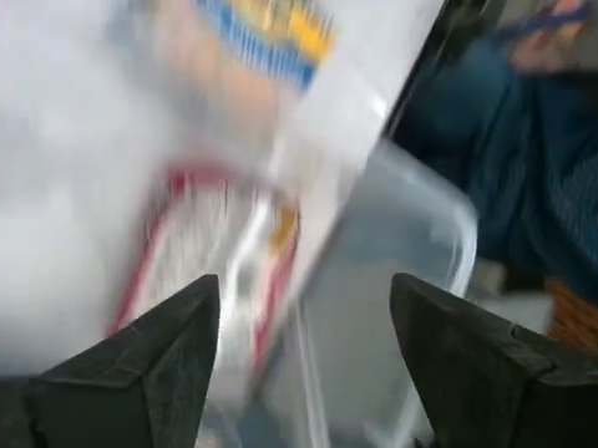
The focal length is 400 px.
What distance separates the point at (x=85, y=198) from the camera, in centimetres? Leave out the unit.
24.3
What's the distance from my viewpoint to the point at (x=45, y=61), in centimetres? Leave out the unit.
21.8
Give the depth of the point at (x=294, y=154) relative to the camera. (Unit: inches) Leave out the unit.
13.4
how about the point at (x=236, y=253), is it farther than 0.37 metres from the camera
no
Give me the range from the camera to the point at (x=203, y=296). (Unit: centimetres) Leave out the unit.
8.8
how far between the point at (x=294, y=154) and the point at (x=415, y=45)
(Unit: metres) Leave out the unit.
0.181
